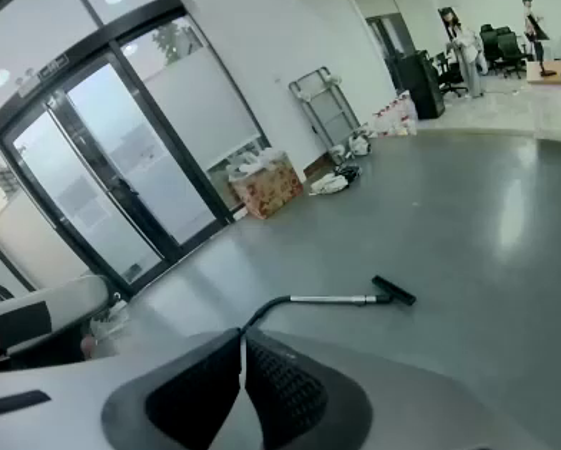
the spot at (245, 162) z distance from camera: 227.7 centimeters
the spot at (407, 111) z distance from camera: 296.0 centimeters
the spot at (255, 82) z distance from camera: 206.6 centimeters
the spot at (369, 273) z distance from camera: 114.3 centimeters
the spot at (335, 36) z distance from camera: 233.3 centimeters
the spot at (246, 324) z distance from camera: 116.9 centimeters
